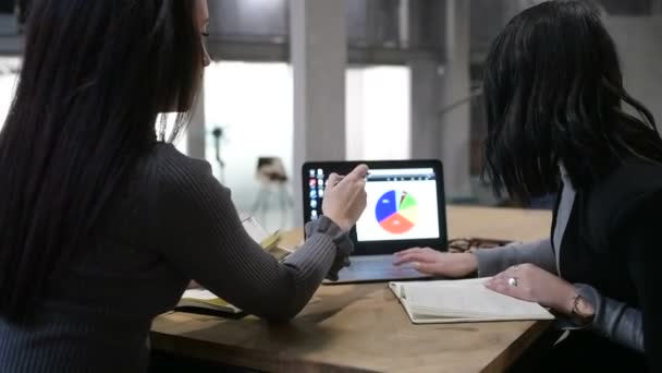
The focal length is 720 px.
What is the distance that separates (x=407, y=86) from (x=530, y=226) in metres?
3.35

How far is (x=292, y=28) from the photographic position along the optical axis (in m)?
3.19

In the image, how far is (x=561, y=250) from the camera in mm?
1336

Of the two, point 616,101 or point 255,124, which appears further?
point 255,124

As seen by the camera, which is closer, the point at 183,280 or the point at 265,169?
the point at 183,280

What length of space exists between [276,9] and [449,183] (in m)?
2.11

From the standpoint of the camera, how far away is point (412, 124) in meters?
5.62

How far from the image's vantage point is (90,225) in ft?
3.07

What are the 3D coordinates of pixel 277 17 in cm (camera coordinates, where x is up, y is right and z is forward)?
(101, -33, 432)

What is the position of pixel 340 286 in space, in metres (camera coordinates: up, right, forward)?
(-0.21, 0.02, 1.52)

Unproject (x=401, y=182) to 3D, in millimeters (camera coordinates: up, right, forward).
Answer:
(9, 172, 1754)

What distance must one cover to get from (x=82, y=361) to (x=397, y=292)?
0.64 meters

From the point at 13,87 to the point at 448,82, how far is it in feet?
15.6

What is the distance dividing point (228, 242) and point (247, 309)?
13 centimetres

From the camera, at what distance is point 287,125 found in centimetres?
463

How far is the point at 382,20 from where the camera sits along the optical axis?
5.15 metres

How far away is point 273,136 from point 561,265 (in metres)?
3.36

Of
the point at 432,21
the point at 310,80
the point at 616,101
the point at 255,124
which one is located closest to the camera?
the point at 616,101

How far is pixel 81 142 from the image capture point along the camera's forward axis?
3.06ft

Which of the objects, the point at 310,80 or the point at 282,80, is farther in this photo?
the point at 282,80

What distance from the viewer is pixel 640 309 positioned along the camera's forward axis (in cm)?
116

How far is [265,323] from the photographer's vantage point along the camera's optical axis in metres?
1.22

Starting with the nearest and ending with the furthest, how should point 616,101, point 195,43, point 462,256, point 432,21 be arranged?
point 195,43, point 616,101, point 462,256, point 432,21
